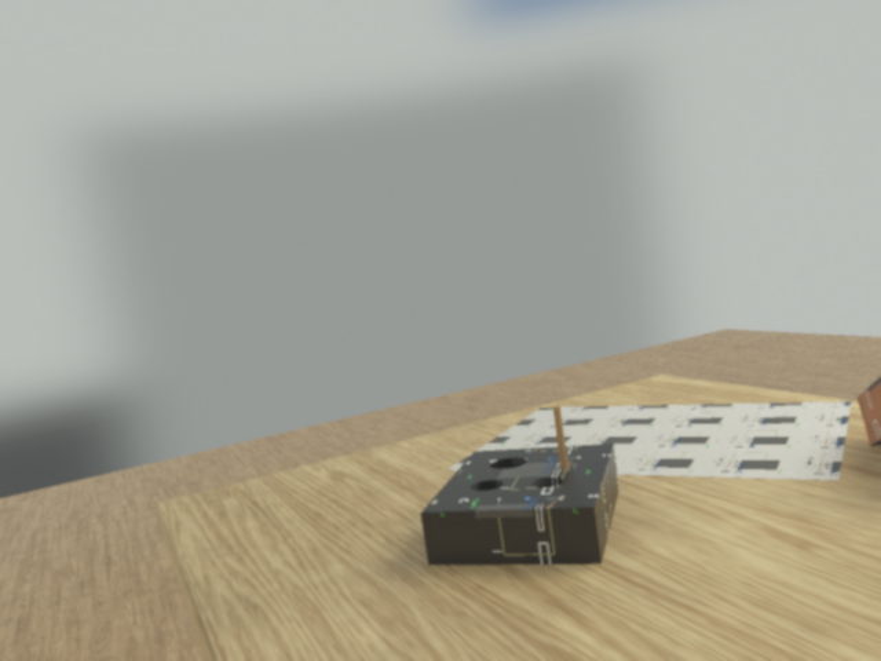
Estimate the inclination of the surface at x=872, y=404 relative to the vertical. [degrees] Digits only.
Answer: 0
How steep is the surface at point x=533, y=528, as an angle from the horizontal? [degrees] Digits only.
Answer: 90
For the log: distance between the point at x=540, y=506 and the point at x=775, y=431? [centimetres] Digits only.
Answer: 29
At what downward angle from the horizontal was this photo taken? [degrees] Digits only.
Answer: 6
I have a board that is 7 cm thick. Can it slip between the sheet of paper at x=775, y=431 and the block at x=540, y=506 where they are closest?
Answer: Nope
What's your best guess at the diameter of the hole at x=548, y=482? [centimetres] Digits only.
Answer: 2
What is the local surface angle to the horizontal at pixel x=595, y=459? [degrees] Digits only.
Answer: 0
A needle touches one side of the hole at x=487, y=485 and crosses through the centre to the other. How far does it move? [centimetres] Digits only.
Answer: 2
